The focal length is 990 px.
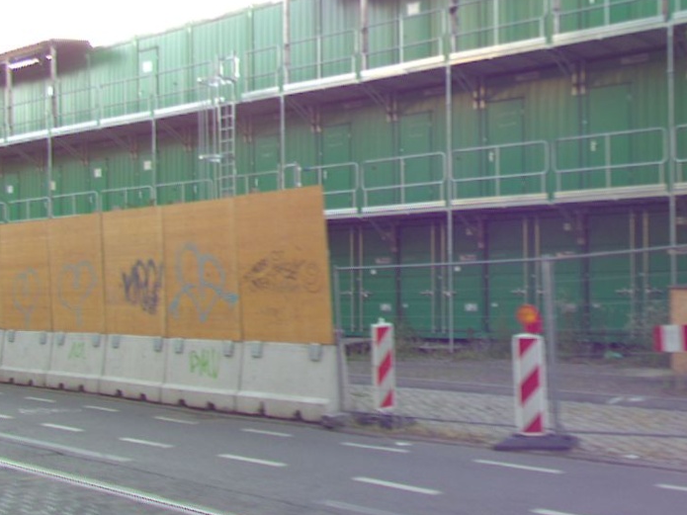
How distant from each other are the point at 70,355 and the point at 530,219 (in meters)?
8.95

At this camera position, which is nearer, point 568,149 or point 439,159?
point 568,149

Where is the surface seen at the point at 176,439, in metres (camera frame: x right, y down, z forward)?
(-1.80, 1.96, 11.27)

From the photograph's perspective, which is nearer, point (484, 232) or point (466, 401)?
point (466, 401)

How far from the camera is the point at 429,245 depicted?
2156 cm

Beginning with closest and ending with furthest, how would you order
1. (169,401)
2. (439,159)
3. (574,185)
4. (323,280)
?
(323,280)
(169,401)
(574,185)
(439,159)

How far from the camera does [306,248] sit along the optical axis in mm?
13015

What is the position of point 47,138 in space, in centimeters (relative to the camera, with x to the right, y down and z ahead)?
(-898, -356, 3260)

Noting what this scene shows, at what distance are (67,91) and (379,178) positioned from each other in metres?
13.2

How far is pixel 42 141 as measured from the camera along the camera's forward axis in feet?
108

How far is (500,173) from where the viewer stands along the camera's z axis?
20.2m

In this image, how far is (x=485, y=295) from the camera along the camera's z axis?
2042 cm

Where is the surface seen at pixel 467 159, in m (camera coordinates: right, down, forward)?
(2.64, -2.03, 20.79)

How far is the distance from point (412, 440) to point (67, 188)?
23.0m

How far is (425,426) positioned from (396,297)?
1049cm

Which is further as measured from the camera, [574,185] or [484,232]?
[484,232]

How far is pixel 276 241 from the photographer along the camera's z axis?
13546 mm

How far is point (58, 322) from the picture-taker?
61.5 ft

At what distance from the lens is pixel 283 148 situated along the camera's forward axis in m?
23.3

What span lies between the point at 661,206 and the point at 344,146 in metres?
8.32

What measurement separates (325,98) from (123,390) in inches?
363

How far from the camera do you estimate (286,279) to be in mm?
13428

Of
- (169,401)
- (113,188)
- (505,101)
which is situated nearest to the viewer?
(169,401)
